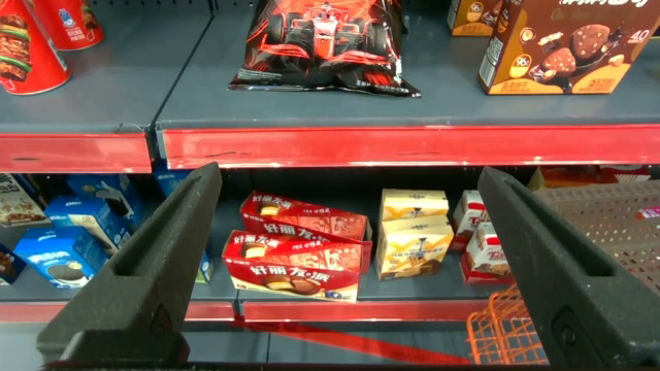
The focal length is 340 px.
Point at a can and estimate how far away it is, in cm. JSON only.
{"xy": [35, 72], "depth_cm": 36.4}
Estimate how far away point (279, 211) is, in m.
0.66
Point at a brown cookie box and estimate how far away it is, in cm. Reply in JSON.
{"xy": [567, 44], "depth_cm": 35.2}
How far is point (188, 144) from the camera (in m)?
0.35
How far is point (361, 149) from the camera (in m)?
0.37
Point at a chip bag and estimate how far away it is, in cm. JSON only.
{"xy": [322, 44], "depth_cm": 34.2}
